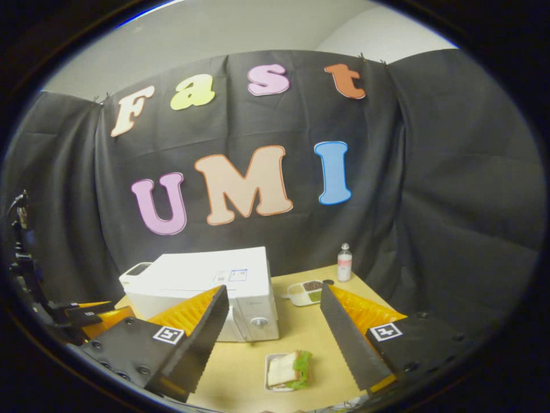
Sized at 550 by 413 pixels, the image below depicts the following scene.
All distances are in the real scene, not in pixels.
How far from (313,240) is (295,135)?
0.52 metres

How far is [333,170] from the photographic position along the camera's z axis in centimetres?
72.5

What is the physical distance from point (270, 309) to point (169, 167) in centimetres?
70.1

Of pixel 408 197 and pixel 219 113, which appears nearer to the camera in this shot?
pixel 219 113

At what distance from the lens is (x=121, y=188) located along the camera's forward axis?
63.9cm

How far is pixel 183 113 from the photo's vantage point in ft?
2.04

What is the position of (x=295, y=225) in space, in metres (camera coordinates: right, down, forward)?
(0.089, 0.092, 0.765)

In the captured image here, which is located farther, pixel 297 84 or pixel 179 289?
pixel 297 84

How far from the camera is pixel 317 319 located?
1.589ft

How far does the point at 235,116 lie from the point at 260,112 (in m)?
0.10

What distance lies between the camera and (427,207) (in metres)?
0.62

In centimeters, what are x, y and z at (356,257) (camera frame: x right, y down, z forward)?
(41.8, 29.2, 83.3)

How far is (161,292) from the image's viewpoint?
352mm

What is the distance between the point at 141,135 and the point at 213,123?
1.195 ft

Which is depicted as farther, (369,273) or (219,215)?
(369,273)

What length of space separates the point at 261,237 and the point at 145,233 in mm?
567

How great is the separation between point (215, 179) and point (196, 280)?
43.6cm

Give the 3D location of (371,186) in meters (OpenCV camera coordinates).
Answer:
(0.440, -0.105, 0.741)

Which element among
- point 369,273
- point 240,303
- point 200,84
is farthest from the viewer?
point 369,273

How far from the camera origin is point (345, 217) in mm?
785

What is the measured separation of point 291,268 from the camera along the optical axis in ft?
2.65

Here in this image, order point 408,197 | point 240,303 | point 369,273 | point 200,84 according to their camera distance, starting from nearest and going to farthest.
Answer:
point 240,303 → point 200,84 → point 408,197 → point 369,273

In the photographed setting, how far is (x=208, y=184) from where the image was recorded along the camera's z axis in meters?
0.69
